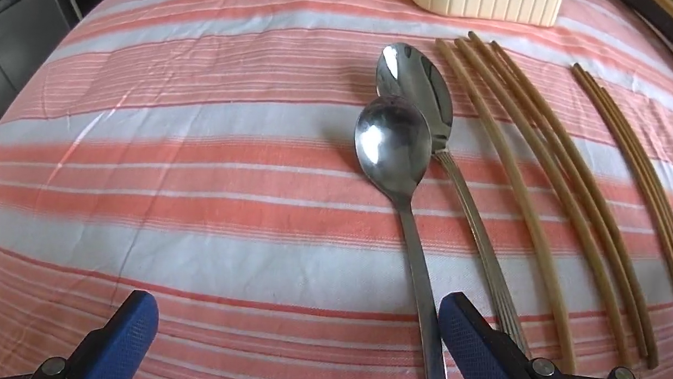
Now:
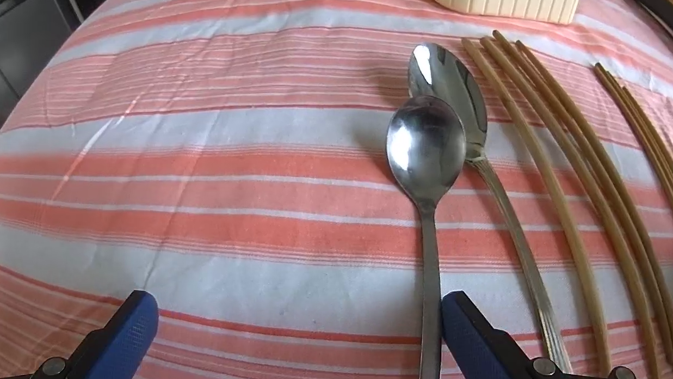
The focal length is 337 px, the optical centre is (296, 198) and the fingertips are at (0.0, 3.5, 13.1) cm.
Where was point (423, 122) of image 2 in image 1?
[392, 120]
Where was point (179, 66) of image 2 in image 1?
[168, 64]
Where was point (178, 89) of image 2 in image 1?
[165, 85]
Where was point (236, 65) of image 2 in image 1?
[220, 63]
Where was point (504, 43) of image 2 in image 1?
[479, 43]
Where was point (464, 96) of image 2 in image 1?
[428, 92]
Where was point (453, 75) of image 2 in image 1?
[418, 73]
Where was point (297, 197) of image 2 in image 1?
[265, 183]
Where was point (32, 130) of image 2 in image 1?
[30, 122]
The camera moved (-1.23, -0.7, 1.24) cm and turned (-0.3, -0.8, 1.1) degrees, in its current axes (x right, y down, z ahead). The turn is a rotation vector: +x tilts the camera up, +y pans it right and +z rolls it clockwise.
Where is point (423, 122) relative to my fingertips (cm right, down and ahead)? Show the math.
In image 1: (392, 120)
Lens distortion: too large to triangulate
Depth by eye ≈ 13.0 cm
Right of the camera ≈ 5.3 cm
Down from the camera ≈ -3.2 cm
Offset = (right, down, depth) − fingertips = (5.3, -3.2, 13.0) − (0.0, 3.5, 13.1) = (5.3, -6.7, -0.1) cm
Would closing now pinch that exact spot? no
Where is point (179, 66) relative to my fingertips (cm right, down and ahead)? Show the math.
In image 1: (168, 64)
Lens distortion: too large to triangulate
Depth by eye ≈ 20.4 cm
Right of the camera ≈ -7.8 cm
Down from the camera ≈ -8.9 cm
Offset = (right, down, depth) − fingertips = (-7.8, -8.9, 20.4) − (0.0, 3.5, 13.1) = (-7.8, -12.4, 7.3) cm
Would closing now pinch that exact spot? no
